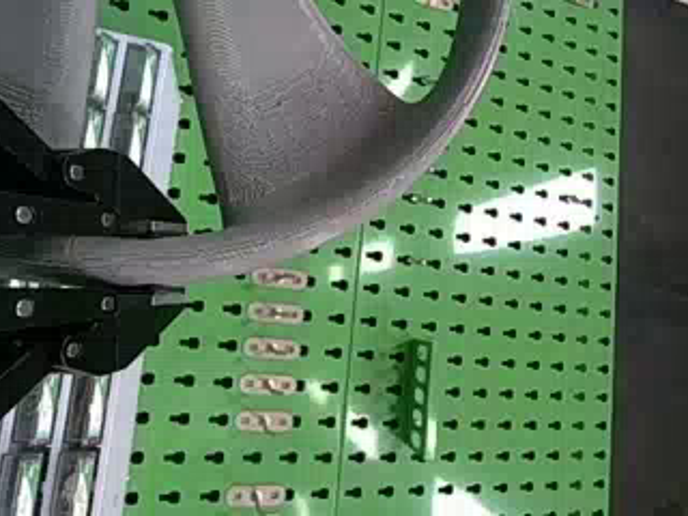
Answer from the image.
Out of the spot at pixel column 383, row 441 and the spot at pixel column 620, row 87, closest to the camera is the spot at pixel column 383, row 441.
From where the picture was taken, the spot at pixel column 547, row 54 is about 32.8 inches away.
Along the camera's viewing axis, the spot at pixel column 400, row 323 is 28.6 inches out.
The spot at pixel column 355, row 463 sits 26.5 inches from the camera.
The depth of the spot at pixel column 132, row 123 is 19.5 inches.
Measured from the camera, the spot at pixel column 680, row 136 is 38.5 inches away.
